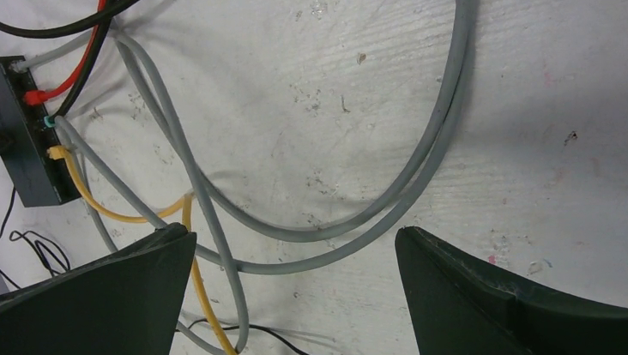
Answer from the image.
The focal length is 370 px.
Depth check: is pixel (514, 267) in front of pixel (282, 232) from the camera's point of view? True or false?
true
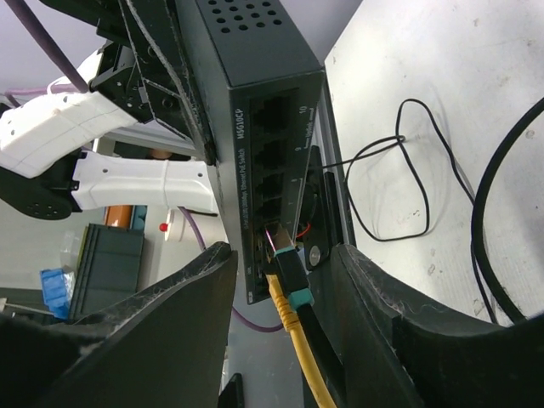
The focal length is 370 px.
Depth check: is pixel (105, 316) in front of pixel (167, 101) from the camera's point of view? True or false?
true
